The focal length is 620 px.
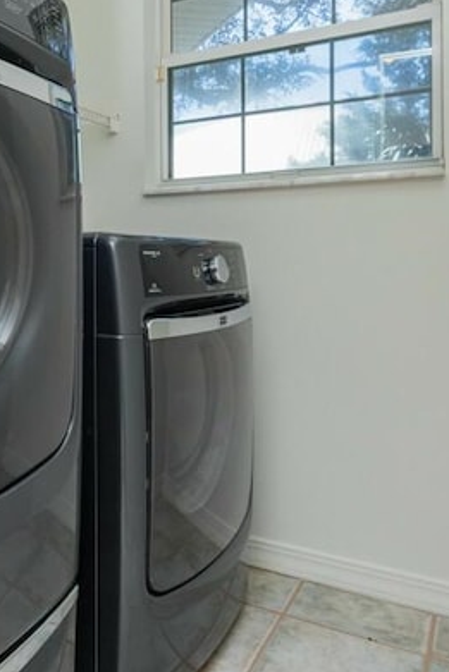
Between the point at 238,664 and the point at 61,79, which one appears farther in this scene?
the point at 238,664

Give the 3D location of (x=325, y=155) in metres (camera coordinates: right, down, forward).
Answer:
(0.28, -0.55, 1.88)

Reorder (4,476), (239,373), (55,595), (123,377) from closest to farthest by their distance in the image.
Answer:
1. (4,476)
2. (55,595)
3. (123,377)
4. (239,373)

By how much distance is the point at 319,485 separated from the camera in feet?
6.29

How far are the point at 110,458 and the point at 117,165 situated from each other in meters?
1.23

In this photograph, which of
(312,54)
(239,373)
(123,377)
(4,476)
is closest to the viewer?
(4,476)

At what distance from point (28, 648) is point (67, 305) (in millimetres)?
447

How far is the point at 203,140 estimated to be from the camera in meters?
2.01

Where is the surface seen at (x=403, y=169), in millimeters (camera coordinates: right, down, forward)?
(463, -466, 1766)

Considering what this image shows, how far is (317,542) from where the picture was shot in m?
1.94

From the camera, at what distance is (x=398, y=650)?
1.65 metres

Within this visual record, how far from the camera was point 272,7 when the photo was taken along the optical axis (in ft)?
6.28

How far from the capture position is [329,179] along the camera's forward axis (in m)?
1.78

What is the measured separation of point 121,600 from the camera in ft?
3.64

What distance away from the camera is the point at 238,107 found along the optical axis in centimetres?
197

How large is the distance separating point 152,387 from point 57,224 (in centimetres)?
40

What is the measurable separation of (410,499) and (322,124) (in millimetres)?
1071

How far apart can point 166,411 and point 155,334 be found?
5.8 inches

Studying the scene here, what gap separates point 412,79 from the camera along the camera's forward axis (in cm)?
179

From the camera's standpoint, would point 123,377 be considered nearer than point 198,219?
Yes

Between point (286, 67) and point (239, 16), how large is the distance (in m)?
0.25

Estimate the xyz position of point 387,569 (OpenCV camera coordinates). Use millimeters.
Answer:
(406, 606, 1872)

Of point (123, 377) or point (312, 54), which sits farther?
point (312, 54)
